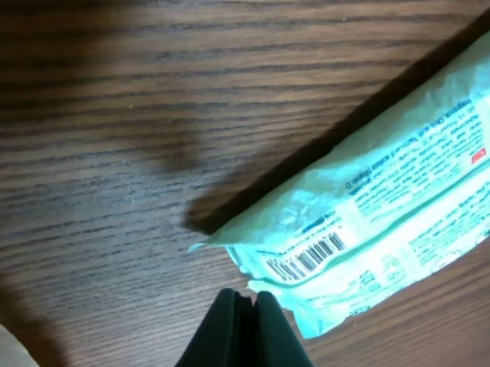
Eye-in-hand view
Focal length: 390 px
Is it wrong to say the small barcode @ (293, 268) isn't to the left of the teal packet @ (430, 177)?
[a] no
[b] yes
[b] yes
Tapping the small barcode @ (293, 268) on its right side as the camera sees it: will that move the small barcode @ (293, 268) away from the teal packet @ (430, 177)?
[a] no
[b] yes
[b] yes
